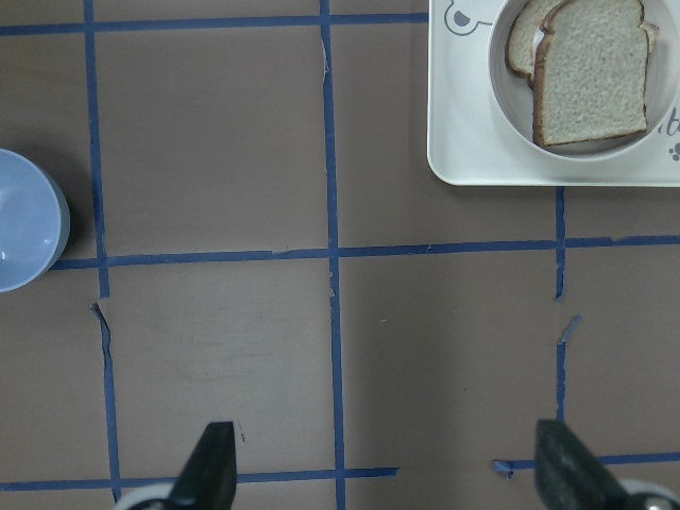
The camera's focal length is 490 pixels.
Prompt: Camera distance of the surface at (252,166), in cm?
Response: 51.4 centimeters.

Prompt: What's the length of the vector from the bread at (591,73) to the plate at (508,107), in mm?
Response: 81 millimeters.

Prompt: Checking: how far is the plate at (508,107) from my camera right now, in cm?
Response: 51.2 centimeters.

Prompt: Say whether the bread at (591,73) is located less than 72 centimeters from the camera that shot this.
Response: Yes.

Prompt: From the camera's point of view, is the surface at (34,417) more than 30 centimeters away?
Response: Yes.

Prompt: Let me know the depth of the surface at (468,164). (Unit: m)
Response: 0.517 meters.

